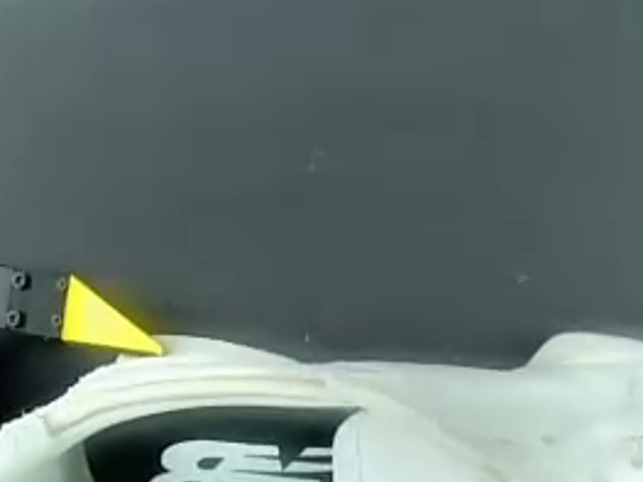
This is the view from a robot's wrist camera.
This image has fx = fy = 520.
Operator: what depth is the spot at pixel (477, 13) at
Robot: 235mm
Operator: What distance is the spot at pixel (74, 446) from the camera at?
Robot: 124mm
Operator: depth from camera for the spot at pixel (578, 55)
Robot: 232mm
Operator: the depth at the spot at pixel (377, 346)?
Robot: 195mm
